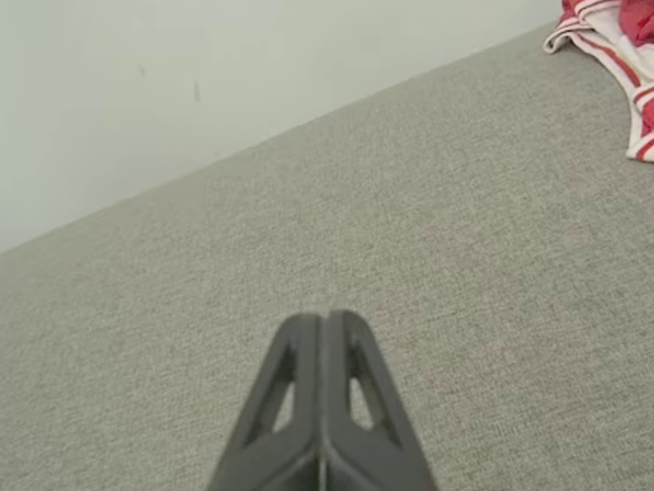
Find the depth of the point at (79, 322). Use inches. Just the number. 14.3
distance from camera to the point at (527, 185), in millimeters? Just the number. 304
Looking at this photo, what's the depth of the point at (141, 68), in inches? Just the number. 25.8
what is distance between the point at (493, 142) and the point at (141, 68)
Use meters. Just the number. 0.404
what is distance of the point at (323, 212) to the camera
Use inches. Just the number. 13.9
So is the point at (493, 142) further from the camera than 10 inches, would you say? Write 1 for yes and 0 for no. 1
